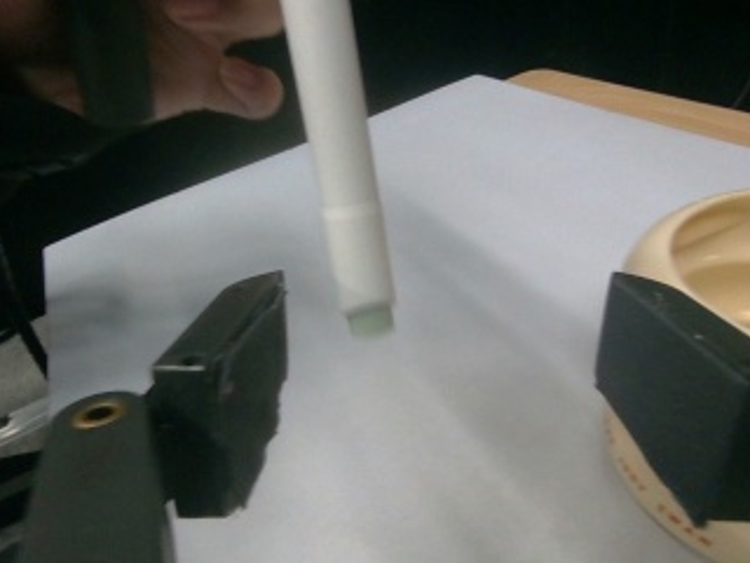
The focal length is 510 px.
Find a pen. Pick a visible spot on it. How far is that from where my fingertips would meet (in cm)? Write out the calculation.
Where the fingertips would meet: at (433, 310), depth ≈ 11.2 cm
Pen: at (336, 153), depth ≈ 9.8 cm
Ahead = object depth − fingertip depth = 9.8 − 11.2 = -1.4 cm
Right of the fingertips ≈ -2.0 cm
Down from the fingertips ≈ -3.1 cm
Distance = √(ahead² + right² + down²) = √((-1.4)² + (-2.0)² + (-3.1)²) = 3.9 cm
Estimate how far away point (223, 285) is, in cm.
36.6
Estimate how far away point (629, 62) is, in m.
1.327
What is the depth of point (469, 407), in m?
0.246
